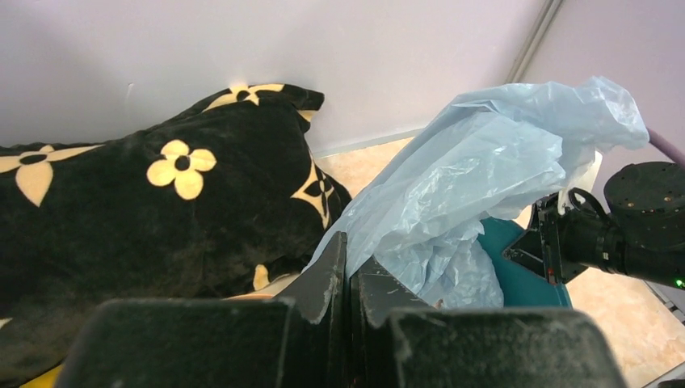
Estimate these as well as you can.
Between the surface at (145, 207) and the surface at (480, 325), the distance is 56cm.
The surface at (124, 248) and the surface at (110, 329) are 54cm apart.
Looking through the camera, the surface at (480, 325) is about 3cm away.
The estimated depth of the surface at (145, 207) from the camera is 50cm.
